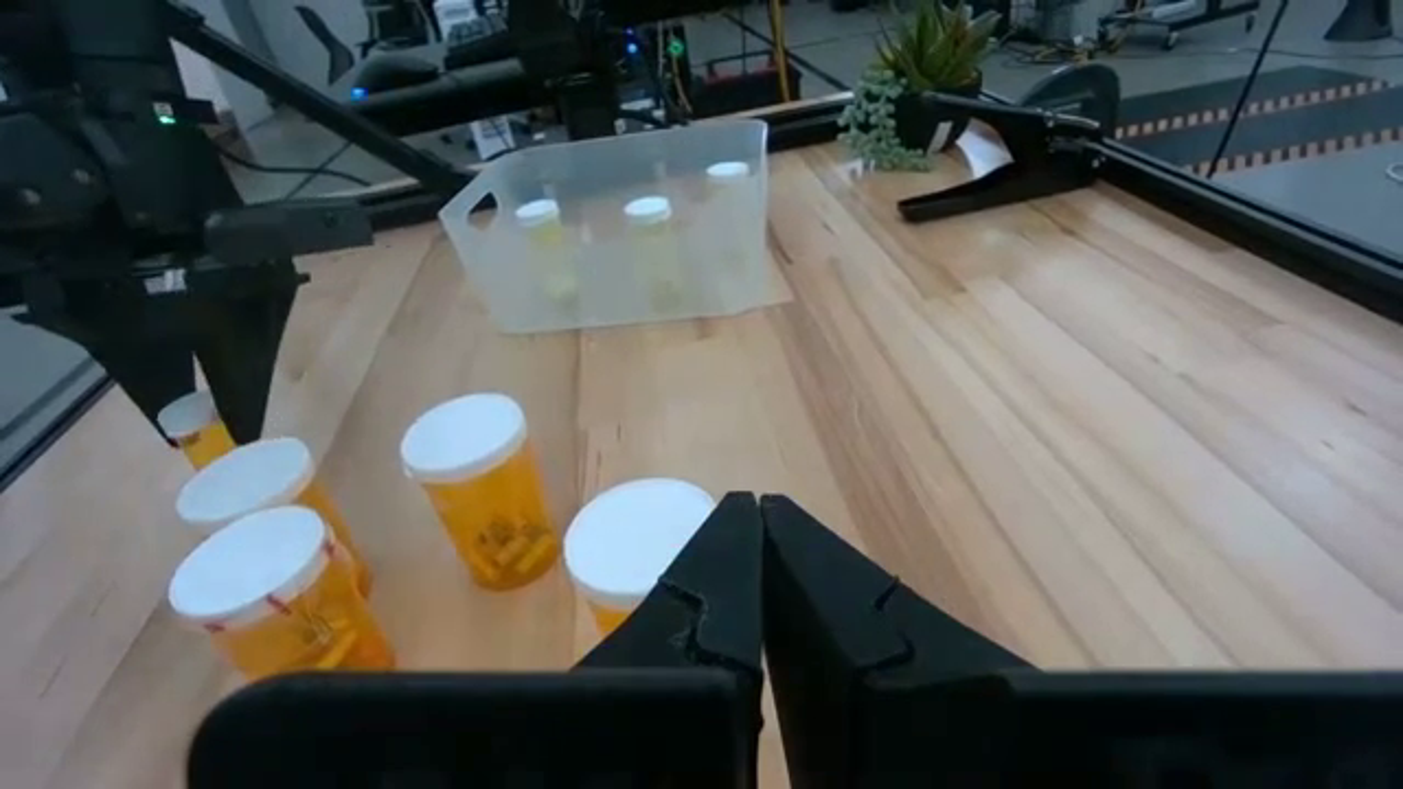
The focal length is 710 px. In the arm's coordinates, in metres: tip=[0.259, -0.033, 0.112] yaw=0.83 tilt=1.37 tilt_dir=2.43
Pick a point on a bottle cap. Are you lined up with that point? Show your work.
Bottle cap: at (255, 478)
Spot straight below the gripper: below the image
Offset right in the image ≈ -0.181 m
Offset up in the image ≈ 0.115 m
Image right, in the arm's axes = (cos(yaw), sin(yaw)) = (cos(0.83), sin(0.83)) = (0.675, 0.738)
Image up, in the arm's axes = (-sin(yaw), cos(yaw)) = (-0.738, 0.675)
Move = offset right · image right + offset up · image up = -0.181 · (0.675, 0.738) + 0.115 · (-0.738, 0.675) = (-0.207, -0.056) m
Goal = tip + move = (0.259, -0.033) + (-0.207, -0.056) = (0.052, -0.089) m
Length of the move = √((-0.207)² + (-0.056)²) = 0.214 m
Lined up (within 0.02 m)? 0.214 ≥ 0.02, so no
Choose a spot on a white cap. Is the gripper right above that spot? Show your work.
White cap: at (630, 533)
Spot straight below the gripper: below the image
Offset right in the image ≈ -0.040 m
Offset up in the image ≈ 0.065 m
Image right, in the arm's axes = (cos(yaw), sin(yaw)) = (cos(0.83), sin(0.83)) = (0.675, 0.738)
Image up, in the arm's axes = (-sin(yaw), cos(yaw)) = (-0.738, 0.675)
Move = offset right · image right + offset up · image up = -0.040 · (0.675, 0.738) + 0.065 · (-0.738, 0.675) = (-0.075, 0.014) m
Goal = tip + move = (0.259, -0.033) + (-0.075, 0.014) = (0.184, -0.019) m
Length of the move = √((-0.075)² + 0.014²) = 0.076 m
Lined up (within 0.02 m)? 0.076 ≥ 0.02, so no
